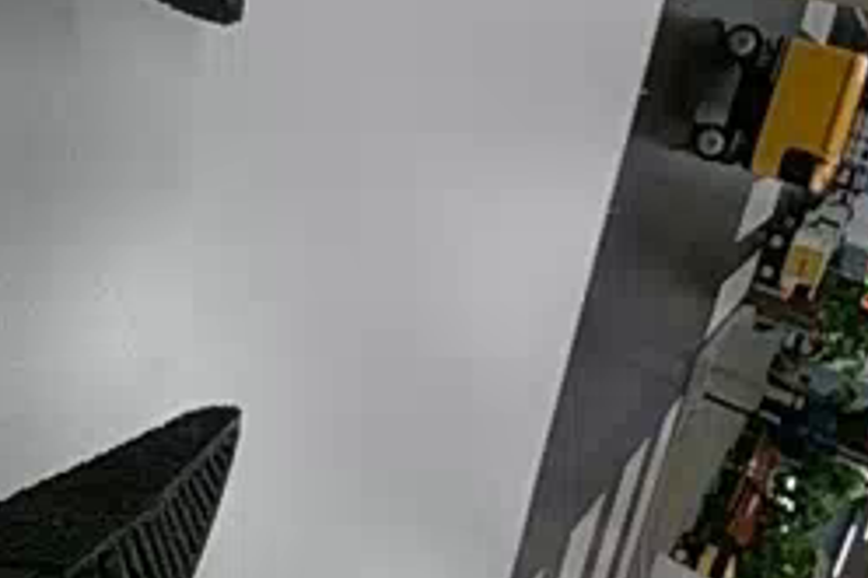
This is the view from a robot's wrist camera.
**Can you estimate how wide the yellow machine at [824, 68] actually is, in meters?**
roughly 0.442 meters

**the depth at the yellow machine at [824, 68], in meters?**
roughly 3.774 meters

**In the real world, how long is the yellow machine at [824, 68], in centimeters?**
roughly 69.2 centimeters

